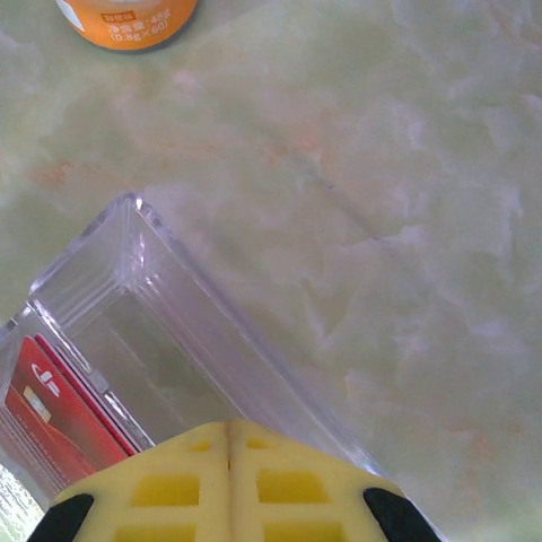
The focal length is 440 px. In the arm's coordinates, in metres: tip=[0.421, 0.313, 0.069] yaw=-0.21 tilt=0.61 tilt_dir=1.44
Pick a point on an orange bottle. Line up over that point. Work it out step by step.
Orange bottle: at (120, 25)
Spot straight below the gripper: (236, 409)
Offset right in the image ≈ -0.034 m
Offset up in the image ≈ 0.127 m
Image right, in the arm's axes = (cos(yaw), sin(yaw)) = (cos(-0.21), sin(-0.21)) = (0.978, -0.208)
Image up, in the arm's axes = (-sin(yaw), cos(yaw)) = (0.208, 0.978)
Move = offset right × image right + offset up × image up = -0.034 × (0.978, -0.208) + 0.127 × (0.208, 0.978) = (-0.007, 0.131) m
New position = tip + move = (0.421, 0.313) + (-0.007, 0.131) = (0.414, 0.444) m
Length of the move = √((-0.007)² + 0.131²) = 0.131 m
Already lined up (within 0.02 m)? 0.131 ≥ 0.02, so no
